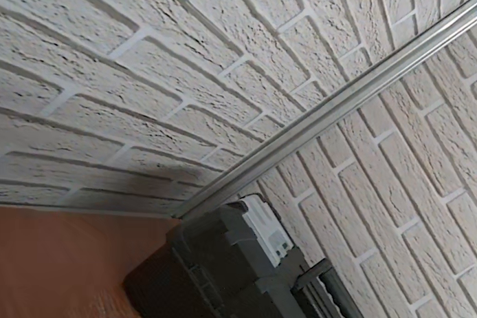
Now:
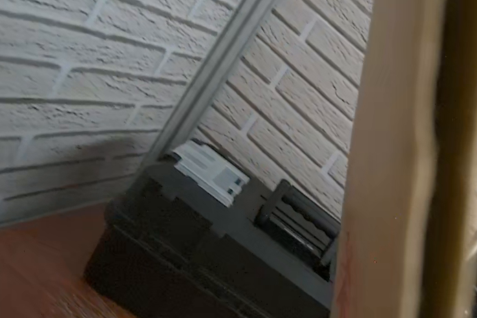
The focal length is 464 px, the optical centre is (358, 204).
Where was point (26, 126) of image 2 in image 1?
[132, 137]
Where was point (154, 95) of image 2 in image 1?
[235, 143]
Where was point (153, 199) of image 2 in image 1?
[215, 238]
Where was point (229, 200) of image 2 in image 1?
[276, 261]
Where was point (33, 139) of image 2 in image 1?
[130, 148]
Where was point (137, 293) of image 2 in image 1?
[164, 316]
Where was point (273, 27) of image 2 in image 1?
[354, 123]
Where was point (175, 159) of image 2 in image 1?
[243, 208]
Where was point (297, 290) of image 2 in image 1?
out of view
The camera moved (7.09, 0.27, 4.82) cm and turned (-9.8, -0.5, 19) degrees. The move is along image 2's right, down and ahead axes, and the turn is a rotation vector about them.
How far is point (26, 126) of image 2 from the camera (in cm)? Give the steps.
In image 1: (132, 137)
Lens distortion: small, but non-square pixels can throw off triangulation
Depth by eye ~ 53.0 cm
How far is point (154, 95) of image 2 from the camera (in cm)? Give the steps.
In image 1: (235, 143)
Lens distortion: small, but non-square pixels can throw off triangulation
Depth by eye ~ 71.3 cm
